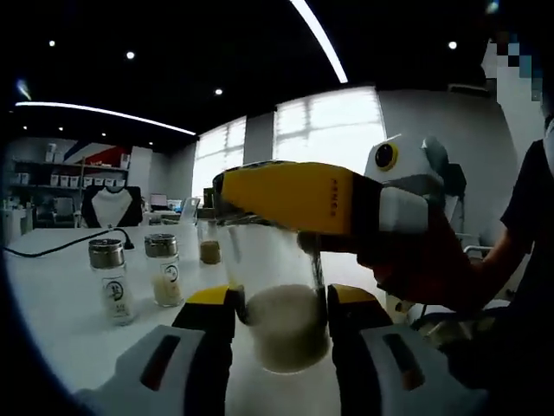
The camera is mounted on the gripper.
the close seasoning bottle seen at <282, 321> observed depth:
7.8 cm
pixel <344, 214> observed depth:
6.1 cm
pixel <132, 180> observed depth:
349.7 cm
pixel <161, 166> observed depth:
436.7 cm
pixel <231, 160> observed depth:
331.2 cm
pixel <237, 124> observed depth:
329.8 cm
